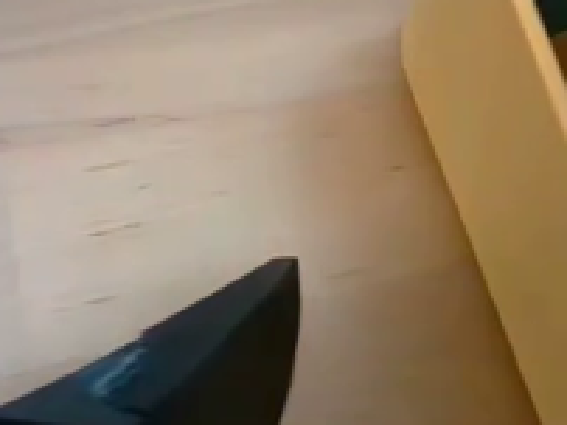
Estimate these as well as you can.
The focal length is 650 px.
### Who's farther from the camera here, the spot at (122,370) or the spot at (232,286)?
I'd go with the spot at (232,286).

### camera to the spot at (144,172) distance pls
It's 14.7 centimeters away.

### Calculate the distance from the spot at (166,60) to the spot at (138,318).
Approximately 5.7 centimeters.

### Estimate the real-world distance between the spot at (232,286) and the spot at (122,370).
Close to 2.6 centimeters.

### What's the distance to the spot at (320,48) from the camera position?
The spot at (320,48) sits about 15.6 centimeters away.

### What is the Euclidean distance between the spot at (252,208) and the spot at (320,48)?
I'd say 4.3 centimeters.

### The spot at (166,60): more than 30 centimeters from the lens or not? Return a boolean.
False

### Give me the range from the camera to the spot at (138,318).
The depth is 14.2 centimeters.

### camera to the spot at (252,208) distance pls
Its depth is about 14.8 centimeters.

